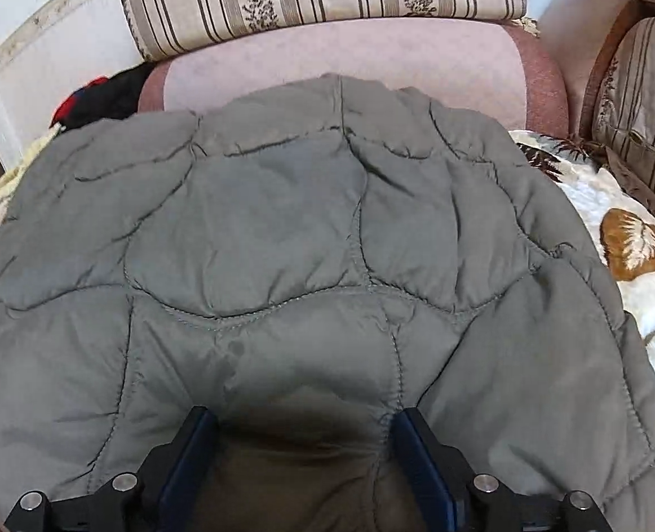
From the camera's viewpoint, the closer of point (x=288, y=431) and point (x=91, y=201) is point (x=288, y=431).
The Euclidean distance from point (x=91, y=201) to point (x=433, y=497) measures 8.0 inches.
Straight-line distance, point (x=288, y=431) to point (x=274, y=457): 0.4 inches.
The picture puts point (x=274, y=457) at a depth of 4.2 inches.
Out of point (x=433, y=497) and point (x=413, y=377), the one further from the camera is point (x=413, y=377).
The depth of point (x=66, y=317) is 4.9 inches.
